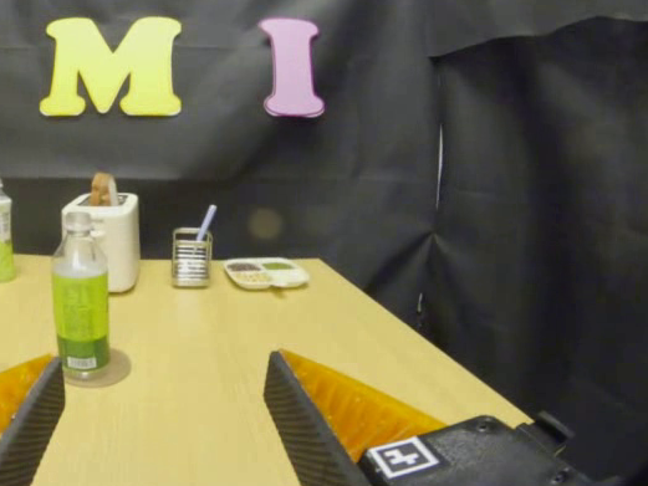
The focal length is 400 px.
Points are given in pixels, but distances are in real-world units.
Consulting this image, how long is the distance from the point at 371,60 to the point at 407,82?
123 mm

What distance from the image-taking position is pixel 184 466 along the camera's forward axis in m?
0.275

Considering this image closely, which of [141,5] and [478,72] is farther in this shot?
[478,72]

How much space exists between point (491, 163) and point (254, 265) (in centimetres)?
66.9

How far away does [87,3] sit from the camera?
681 millimetres

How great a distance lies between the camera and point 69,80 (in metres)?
0.719

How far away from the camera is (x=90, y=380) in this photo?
364 mm

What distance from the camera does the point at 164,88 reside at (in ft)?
2.701

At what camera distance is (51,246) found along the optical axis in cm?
78.9

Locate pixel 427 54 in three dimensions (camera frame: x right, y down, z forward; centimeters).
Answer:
(35.9, -59.9, 104.1)

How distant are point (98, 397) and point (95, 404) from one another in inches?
0.61

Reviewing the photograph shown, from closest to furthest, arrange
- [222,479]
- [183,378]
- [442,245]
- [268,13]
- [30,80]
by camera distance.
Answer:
[222,479] < [183,378] < [30,80] < [268,13] < [442,245]

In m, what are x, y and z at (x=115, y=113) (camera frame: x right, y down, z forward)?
(-0.468, -0.346, 0.788)

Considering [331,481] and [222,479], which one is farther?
[222,479]

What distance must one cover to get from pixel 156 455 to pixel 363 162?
94.4 centimetres

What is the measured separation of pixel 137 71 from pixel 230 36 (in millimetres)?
260

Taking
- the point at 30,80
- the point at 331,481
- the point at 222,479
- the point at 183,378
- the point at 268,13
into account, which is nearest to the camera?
the point at 331,481

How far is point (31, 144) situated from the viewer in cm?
71.4

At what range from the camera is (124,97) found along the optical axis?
78.9cm

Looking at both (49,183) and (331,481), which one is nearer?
(331,481)

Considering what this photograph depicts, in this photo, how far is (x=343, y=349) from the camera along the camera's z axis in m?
0.536

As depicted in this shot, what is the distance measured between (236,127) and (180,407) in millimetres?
756

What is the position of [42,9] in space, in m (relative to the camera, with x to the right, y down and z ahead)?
(-0.627, -0.666, 0.632)
